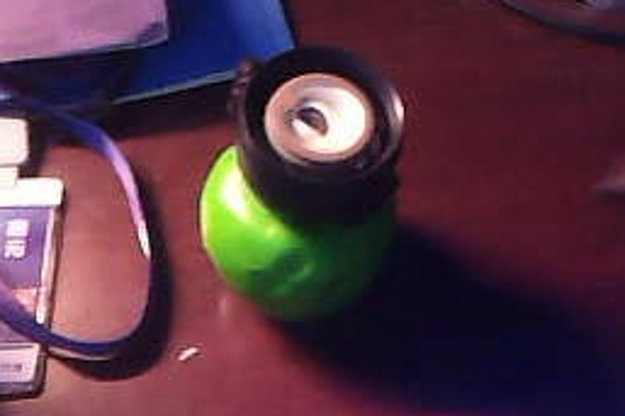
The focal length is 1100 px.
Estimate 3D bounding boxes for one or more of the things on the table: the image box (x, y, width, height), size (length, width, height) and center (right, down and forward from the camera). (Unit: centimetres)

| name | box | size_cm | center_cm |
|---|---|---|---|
| green bottle | [199, 46, 205, 275] | [8.0, 6.7, 11.5] | [-0.2, 0.4, 44.5] |

